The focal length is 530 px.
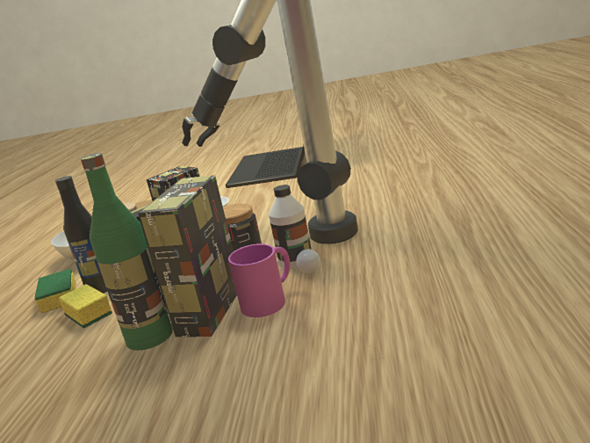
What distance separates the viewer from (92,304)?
3.002 ft

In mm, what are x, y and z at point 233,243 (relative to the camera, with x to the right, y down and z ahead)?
(-117, 41, 1020)

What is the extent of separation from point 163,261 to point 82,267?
0.312 meters

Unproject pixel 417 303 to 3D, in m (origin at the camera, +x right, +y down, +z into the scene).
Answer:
(0.183, 0.123, 0.804)

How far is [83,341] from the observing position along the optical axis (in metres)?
0.871

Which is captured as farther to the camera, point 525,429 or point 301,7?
point 301,7

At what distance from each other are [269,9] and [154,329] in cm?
61.3

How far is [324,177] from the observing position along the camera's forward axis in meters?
1.005

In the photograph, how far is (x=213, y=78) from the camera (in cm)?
110.7

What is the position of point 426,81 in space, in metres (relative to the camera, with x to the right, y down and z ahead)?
(0.640, -0.684, 2.631)

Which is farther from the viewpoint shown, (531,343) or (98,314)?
(98,314)

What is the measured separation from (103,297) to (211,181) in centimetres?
29.1

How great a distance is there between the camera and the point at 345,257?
0.989 m

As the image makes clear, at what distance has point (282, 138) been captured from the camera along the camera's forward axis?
202.8 cm

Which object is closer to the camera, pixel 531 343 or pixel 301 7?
pixel 531 343

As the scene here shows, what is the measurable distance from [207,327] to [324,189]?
0.356m

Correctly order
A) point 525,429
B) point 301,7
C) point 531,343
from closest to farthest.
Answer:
point 525,429 → point 531,343 → point 301,7

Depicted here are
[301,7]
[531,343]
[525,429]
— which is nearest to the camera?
[525,429]

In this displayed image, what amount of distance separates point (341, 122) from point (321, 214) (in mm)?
1113

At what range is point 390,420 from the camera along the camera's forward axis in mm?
595

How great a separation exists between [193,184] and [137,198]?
2.742 ft

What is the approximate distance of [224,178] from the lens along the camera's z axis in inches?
64.74

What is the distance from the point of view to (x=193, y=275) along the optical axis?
778mm
